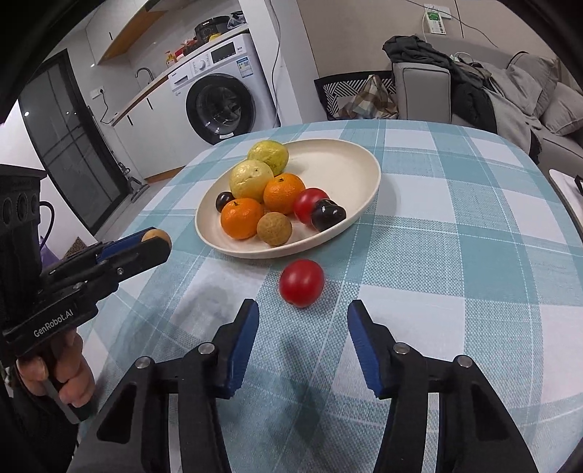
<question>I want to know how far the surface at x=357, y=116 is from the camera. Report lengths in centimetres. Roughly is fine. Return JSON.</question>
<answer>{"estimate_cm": 118}</answer>
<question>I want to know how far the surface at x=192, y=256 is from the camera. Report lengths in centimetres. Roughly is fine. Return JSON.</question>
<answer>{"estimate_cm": 22}</answer>
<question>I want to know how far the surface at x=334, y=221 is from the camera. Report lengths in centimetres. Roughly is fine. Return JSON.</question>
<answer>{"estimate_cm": 16}</answer>
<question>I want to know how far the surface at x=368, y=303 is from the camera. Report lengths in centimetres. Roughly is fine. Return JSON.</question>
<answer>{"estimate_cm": 14}</answer>
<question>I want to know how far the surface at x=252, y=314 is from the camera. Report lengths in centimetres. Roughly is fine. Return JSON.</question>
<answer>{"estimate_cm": 11}</answer>
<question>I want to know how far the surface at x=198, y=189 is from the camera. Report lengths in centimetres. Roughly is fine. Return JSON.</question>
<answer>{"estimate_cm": 33}</answer>
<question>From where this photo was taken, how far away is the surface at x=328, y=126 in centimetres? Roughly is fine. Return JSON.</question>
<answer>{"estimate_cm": 37}</answer>
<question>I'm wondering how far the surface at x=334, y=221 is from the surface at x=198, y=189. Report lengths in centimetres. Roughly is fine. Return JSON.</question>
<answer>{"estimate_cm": 28}</answer>
